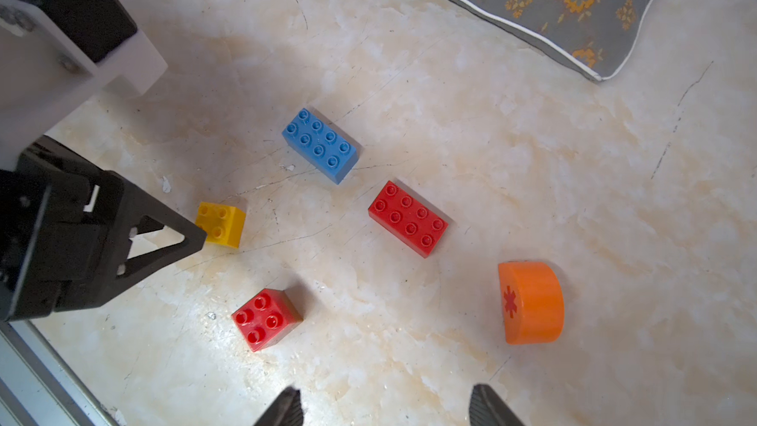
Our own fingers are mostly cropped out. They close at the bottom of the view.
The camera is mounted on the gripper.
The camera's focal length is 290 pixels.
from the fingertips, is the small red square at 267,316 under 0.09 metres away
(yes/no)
no
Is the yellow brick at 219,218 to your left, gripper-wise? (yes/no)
yes
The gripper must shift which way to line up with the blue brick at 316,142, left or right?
That's left.
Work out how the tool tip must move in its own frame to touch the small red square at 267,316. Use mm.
Move 86 millimetres left, 49 millimetres down and 105 millimetres forward.
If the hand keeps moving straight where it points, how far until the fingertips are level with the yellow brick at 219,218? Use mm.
The yellow brick at 219,218: 169 millimetres.
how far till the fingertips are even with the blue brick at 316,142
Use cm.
21.1 centimetres from the fingertips.
